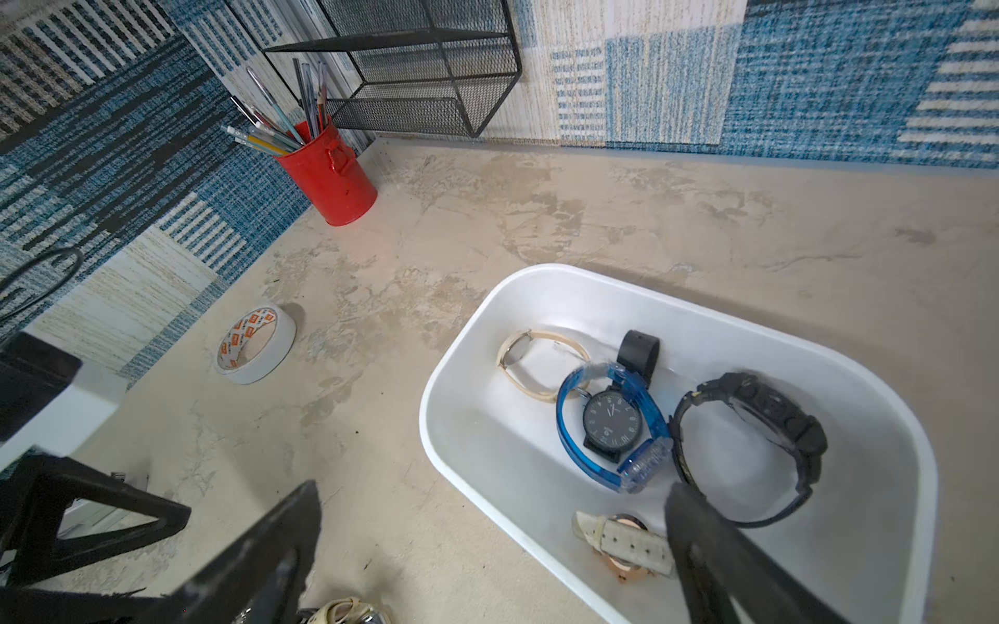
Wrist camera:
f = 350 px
depth from camera, the blue translucent watch at (x=650, y=456) vs the white tape roll at (x=261, y=354): closer
The direction the white tape roll at (x=261, y=354) must move sideways to be horizontally centred in the image is right.
the white plastic storage box at (x=855, y=544) is the destination; in depth from the camera, the white tape roll at (x=261, y=354) goes closer
If the white tape roll at (x=261, y=354) were picked up and set down at the blue translucent watch at (x=650, y=456), it would have traveled across the image to the right.
If the robot picked up the white plastic storage box at (x=855, y=544), it would carry it to the blue translucent watch at (x=650, y=456) by moving it to the left in the frame.
The white tape roll at (x=261, y=354) is the target; the vertical direction the white plastic storage box at (x=855, y=544) needs to travel in the image is up.
